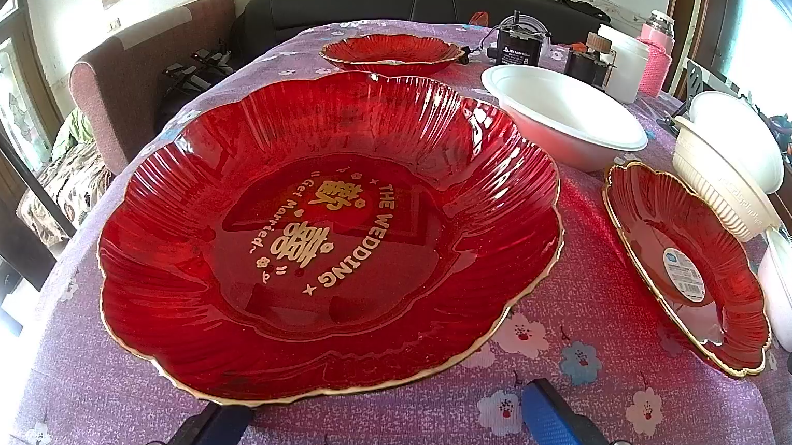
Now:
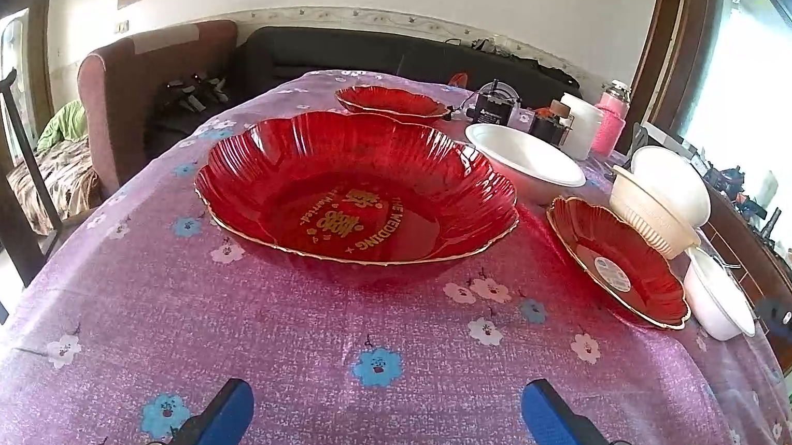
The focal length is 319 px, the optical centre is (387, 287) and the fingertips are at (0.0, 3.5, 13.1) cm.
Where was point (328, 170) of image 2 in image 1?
[292, 160]
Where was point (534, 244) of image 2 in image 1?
[586, 239]
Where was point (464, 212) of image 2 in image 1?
[480, 207]
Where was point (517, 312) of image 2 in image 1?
[555, 372]
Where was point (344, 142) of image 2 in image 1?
[314, 117]
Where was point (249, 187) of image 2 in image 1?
[177, 213]
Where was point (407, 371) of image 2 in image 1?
out of view
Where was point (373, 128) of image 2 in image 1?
[354, 92]
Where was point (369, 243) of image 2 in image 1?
[339, 274]
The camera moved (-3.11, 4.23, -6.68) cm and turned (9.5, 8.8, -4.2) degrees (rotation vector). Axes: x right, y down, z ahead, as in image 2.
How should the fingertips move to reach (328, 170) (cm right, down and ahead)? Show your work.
Same point in image 1: (292, 160)
Lens distortion: small
With the camera's turn undone = (292, 160) rotated by (-9.5, -8.8, 4.2) degrees = (250, 204)
Parallax in x = 250 - 328 = -78 px
Pixels from centre = 250 - 387 = -137 px
Depth = (focal length * move right - pixels from centre * move ahead) / parallax = (319 * (-3.11) - (-137) * (-6.68)) / (-78) = (-992.09 - 915.16) / (-78) = -1907.25 / (-78) = 24.5 cm
Right of the camera ~ -4.9 cm
Down from the camera ~ -9.6 cm
From the fingertips = (right, down, depth) - fingertips = (-4.9, -9.6, 24.5) - (0.0, 3.5, 13.1) = (-4.9, -13.1, 11.4) cm
Between the fingers? no
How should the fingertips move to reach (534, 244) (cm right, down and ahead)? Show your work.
Same point in image 1: (586, 239)
Lens distortion: large, but it mostly cancels out here
With the camera's turn undone = (586, 239) rotated by (-9.5, -8.8, 4.2) degrees = (523, 306)
Parallax in y = 306 - 244 = 62 px
Pixels from centre = 306 - 287 = 19 px
Depth = (focal length * move down - pixels from centre * move ahead) / parallax = (319 * 4.23 - 19 * (-6.68)) / 62 = (1349.37 - (-126.92)) / 62 = 1476.29 / 62 = 23.8 cm
Right of the camera ~ 11.9 cm
Down from the camera ~ -3.6 cm
From the fingertips = (right, down, depth) - fingertips = (11.9, -3.6, 23.8) - (0.0, 3.5, 13.1) = (11.9, -7.1, 10.7) cm
Between the fingers? no
